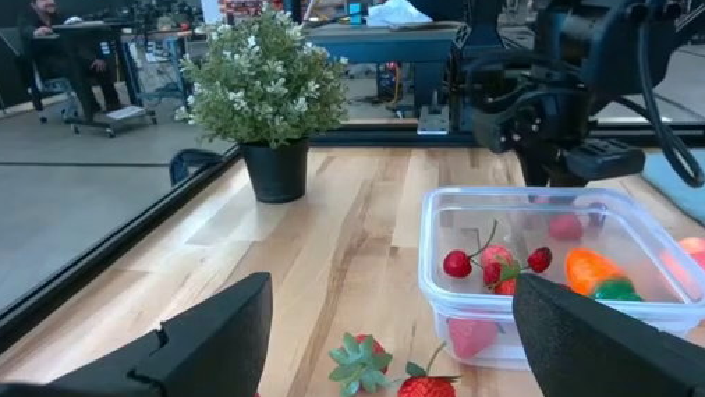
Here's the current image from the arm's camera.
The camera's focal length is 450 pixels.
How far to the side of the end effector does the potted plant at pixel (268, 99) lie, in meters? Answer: Left: 0.100 m.
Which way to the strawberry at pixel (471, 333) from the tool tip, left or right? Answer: Right.
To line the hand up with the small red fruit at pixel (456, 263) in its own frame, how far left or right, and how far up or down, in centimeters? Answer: Right: 7.3 cm and down: 11.1 cm.
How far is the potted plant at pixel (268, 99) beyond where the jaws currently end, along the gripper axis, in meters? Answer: 0.382 m.
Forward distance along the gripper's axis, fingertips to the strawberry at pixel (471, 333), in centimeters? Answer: 14.1 cm.
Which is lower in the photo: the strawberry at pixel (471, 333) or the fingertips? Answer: The strawberry at pixel (471, 333).
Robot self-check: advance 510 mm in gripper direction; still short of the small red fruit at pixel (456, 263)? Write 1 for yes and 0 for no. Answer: 0
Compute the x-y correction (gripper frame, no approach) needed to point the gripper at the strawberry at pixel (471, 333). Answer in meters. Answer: Right: 0.063 m and down: 0.110 m.
